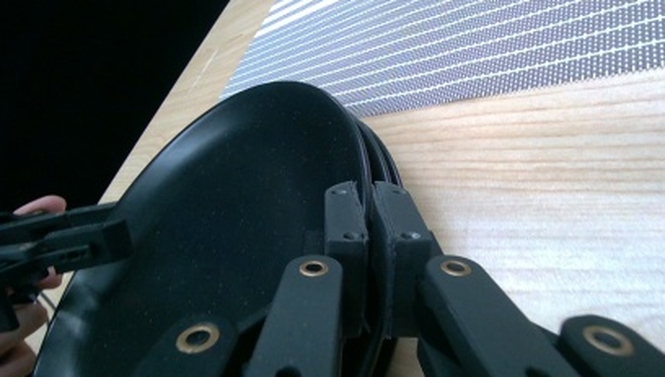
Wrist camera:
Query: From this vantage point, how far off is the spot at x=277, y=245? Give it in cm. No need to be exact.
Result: Roughly 18 cm from the viewpoint.
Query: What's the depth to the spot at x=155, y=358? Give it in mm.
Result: Roughly 53 mm from the viewpoint.
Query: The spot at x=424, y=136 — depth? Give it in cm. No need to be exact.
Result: About 18 cm.
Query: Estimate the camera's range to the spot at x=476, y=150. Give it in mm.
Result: Around 157 mm.
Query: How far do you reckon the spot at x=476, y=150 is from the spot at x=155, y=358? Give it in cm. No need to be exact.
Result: About 14 cm, straight-line.
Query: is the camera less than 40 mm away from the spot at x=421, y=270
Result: No
